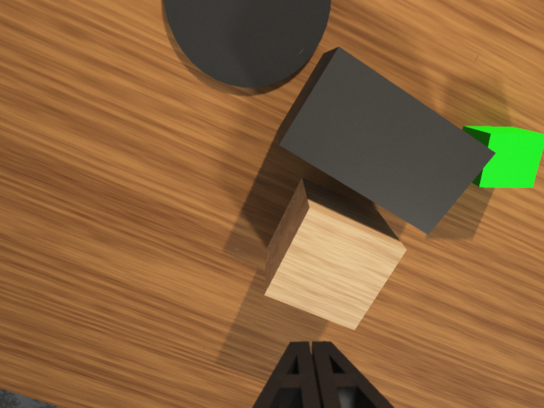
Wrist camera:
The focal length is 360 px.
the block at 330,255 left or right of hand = right
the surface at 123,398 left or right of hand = left
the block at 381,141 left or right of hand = right
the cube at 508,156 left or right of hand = right
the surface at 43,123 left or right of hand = left
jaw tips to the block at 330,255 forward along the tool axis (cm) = 10.7
